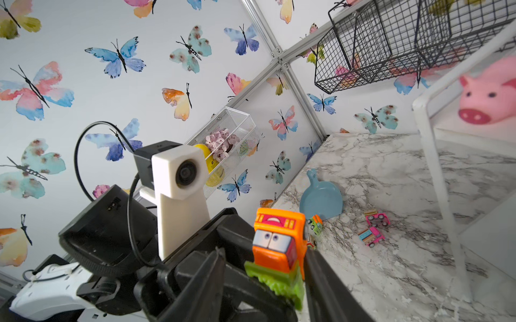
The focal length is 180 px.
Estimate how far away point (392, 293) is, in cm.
34.9
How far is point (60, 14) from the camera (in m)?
0.48
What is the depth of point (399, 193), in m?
0.47
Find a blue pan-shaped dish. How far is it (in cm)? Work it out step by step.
Location: (321, 198)
Edge pixels: (304, 192), (342, 201)
Size in pixels = √((342 − 304)² + (201 − 192)²) = 39 px
Real size ≈ 13.4 cm
Depth = focal length × real size ÷ size in pixels = 180 × 13.4 ÷ 39 = 61.8 cm
